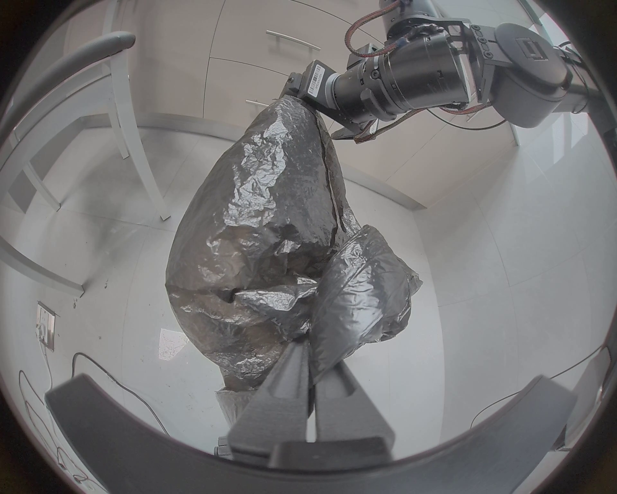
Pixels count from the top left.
Operator: how far away is the point at (195, 357) from the camera in this shot
I need it in millimetres. Reply in plain English.
Robot: Measured from the camera, the point at (195, 357) is 292 millimetres away.
Operator: Between the point at (195, 357) and the point at (384, 345), what's the distance (millimetres)? Reply in plain English.
Robot: Between the point at (195, 357) and the point at (384, 345), the distance is 597 millimetres.
Operator: Find the depth of the point at (384, 345). I need it in millimetres. Reply in plain English.
Robot: The camera is separated from the point at (384, 345) by 522 millimetres.
Operator: camera to the point at (190, 167) distance pls
I need it in millimetres. Reply in plain English.
Robot: From where the picture was taken, the point at (190, 167) is about 476 millimetres away.
Operator: What's the range from the camera to the point at (458, 248) (millimetres)? Reply in plain English.
Robot: The depth of the point at (458, 248) is 692 millimetres.
Operator: What is the distance between the camera and the point at (372, 214) (millimetres)? Reply in plain English.
Robot: The z-distance from the camera to the point at (372, 214) is 785 millimetres.
Operator: How far away does the point at (424, 240) sit from the point where this was shot (millimetres)? Reply in plain English.
Robot: The camera is separated from the point at (424, 240) by 896 millimetres.
Operator: Give the depth of the point at (391, 211) relative to the camera. I need it in millimetres. Reply in plain English.
Robot: The point at (391, 211) has a depth from the camera of 888 millimetres.
